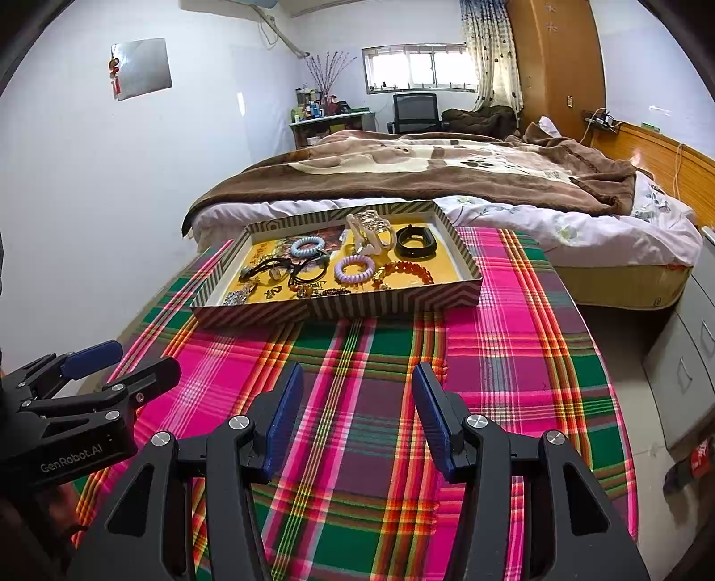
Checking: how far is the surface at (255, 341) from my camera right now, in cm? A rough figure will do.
Around 28 cm.
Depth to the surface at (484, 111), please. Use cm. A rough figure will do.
Looks like 189 cm.
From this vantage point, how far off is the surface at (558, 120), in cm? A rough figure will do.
Close to 124 cm.
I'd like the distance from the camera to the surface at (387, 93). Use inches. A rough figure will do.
Estimated at 87 in.
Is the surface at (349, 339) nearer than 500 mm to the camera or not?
yes
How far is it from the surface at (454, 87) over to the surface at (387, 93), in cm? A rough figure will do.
Close to 70 cm.
